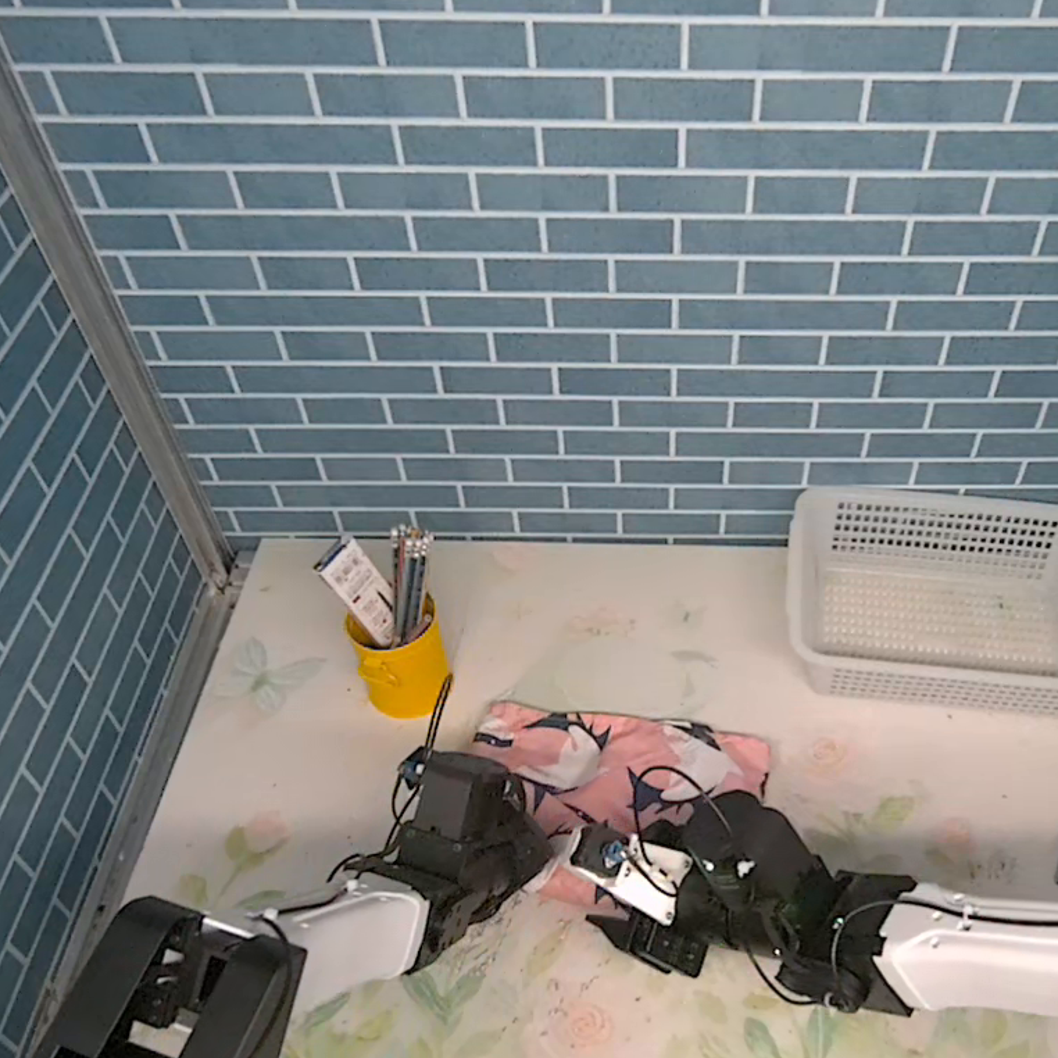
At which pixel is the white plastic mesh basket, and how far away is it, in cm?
(937, 603), 119.0 cm
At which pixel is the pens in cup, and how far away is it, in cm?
(408, 550), 99.6 cm
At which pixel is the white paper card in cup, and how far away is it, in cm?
(342, 565), 98.4 cm
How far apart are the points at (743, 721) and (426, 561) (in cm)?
35.9
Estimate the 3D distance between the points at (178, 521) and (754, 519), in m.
0.675
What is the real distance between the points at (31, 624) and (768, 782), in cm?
69.1
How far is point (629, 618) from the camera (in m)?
1.178
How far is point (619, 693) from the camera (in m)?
1.103
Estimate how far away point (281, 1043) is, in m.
0.490
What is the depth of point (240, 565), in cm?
124.4
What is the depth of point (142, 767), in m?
1.100
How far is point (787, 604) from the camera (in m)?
1.049
